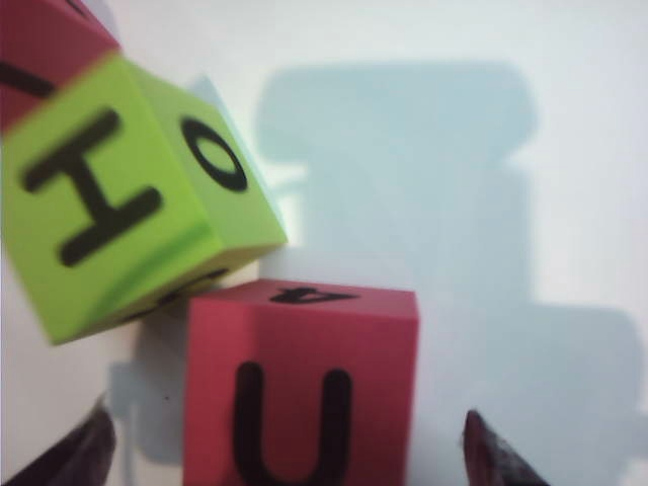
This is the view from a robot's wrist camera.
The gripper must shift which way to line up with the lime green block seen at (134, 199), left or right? Left.
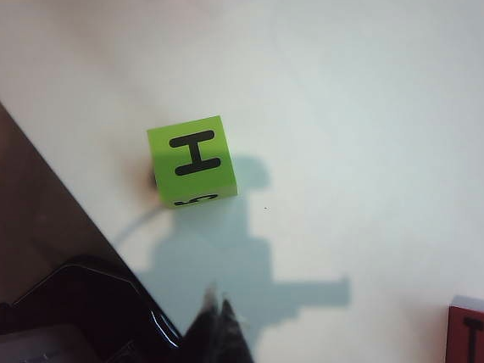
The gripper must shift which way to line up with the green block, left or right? Left.
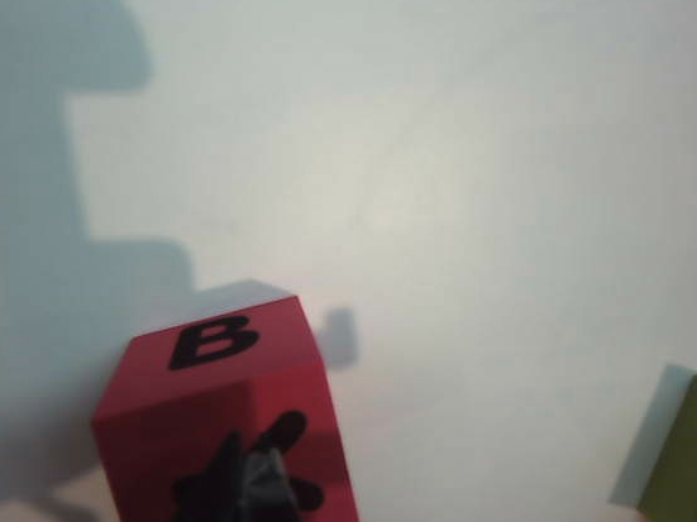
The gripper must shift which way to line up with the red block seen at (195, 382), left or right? Left.
